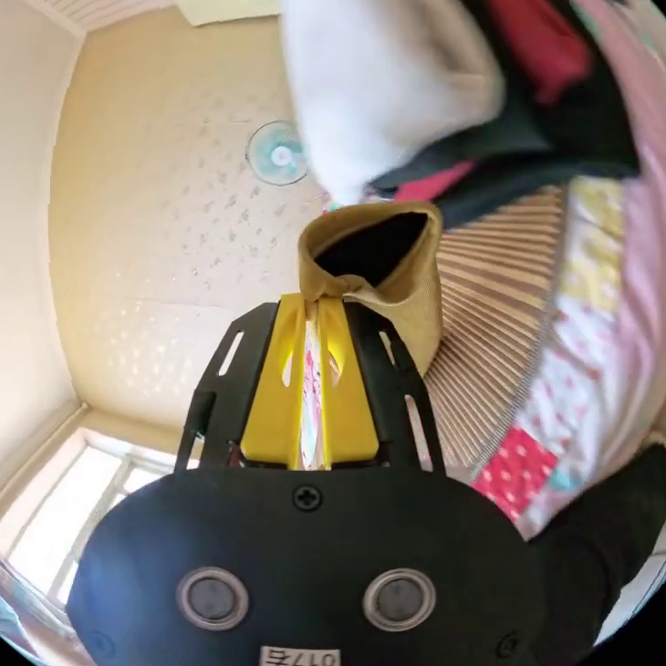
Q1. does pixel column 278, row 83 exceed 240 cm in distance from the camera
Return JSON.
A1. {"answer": false}

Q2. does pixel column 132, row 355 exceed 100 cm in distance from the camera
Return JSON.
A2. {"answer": true}

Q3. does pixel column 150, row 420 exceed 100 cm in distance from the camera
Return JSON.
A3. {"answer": true}

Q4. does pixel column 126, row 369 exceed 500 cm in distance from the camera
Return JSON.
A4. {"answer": false}

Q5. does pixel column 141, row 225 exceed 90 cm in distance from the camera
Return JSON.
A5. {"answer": true}

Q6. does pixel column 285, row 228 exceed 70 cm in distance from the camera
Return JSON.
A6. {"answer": true}

